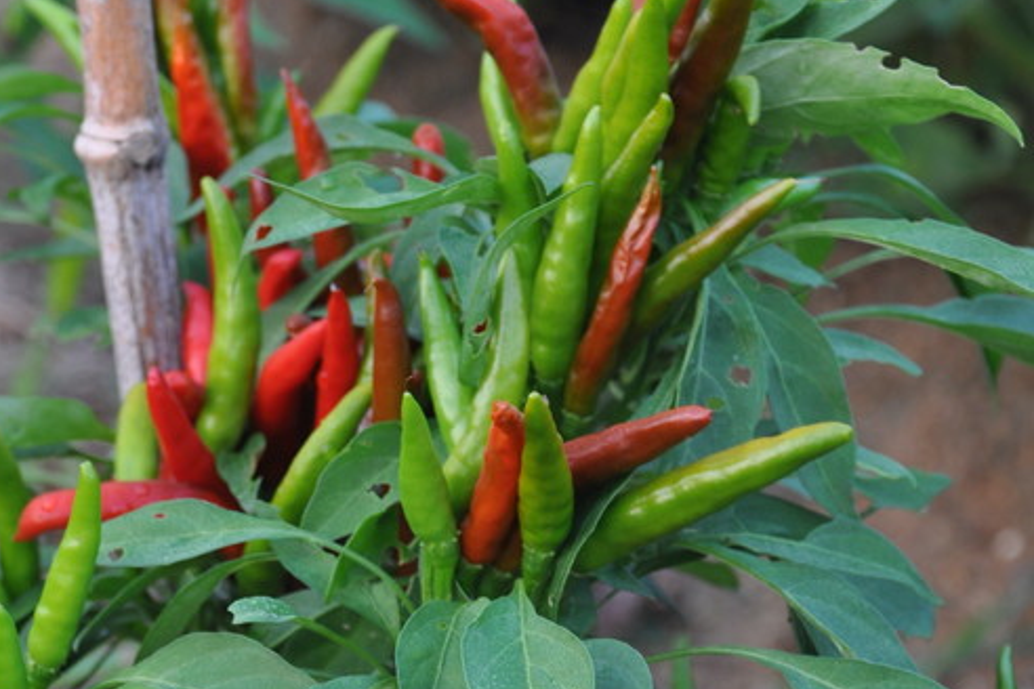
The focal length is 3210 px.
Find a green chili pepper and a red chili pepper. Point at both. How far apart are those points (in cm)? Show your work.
Green chili pepper: pixel (566, 263), depth ≈ 63.7 cm
Red chili pepper: pixel (614, 303), depth ≈ 64.0 cm
Offset in the image plane ≈ 1.2 cm
Depth offset = 64.0 - 63.7 = 0.3 cm
Distance = √(offset in the image plane² + depth offset²) = √(1.2² + 0.3²) = 1.2 cm
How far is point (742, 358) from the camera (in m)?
0.655
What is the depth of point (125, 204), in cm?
73.3
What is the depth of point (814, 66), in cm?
65.4
